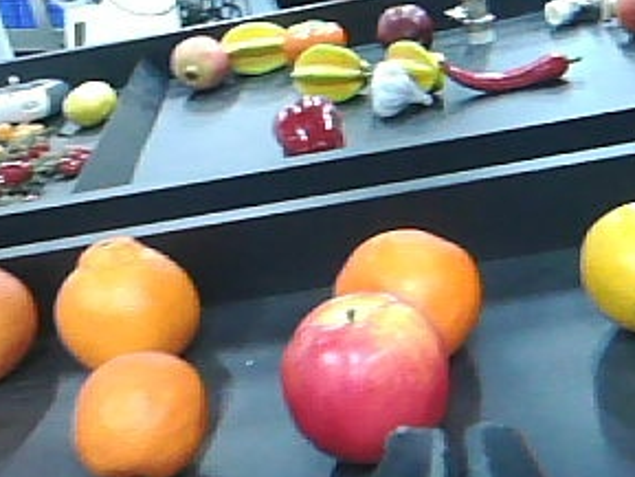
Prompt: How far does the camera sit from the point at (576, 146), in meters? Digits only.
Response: 0.909

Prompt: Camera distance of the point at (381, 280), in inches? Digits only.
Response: 26.7

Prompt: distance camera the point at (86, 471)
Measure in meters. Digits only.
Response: 0.697

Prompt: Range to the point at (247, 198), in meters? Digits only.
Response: 0.963

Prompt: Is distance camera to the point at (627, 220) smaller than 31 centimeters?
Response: No

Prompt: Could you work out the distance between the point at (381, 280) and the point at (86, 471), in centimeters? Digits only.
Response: 21.6

